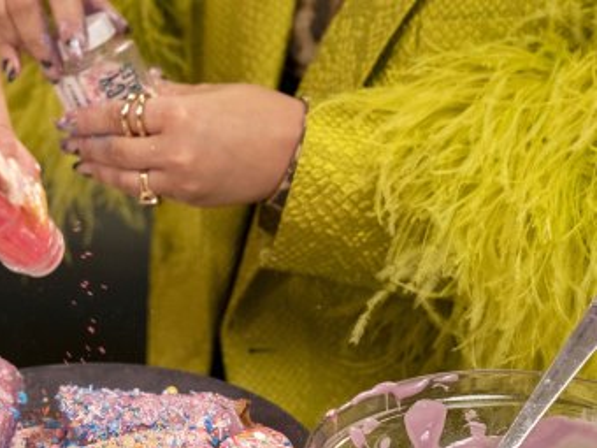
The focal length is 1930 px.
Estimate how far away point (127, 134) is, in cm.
137.7
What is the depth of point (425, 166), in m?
1.289
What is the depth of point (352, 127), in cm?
134.7
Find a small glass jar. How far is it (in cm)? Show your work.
Pixel: (102, 67)
Opposite edges: (65, 108), (129, 37)
Span in pixels = √((129 − 65)² + (108 − 37)²) = 96 px
Real span ≈ 6.8 cm
Depth = focal length × real span ÷ span in pixels = 1930 × 6.8 ÷ 96 = 136.7 cm
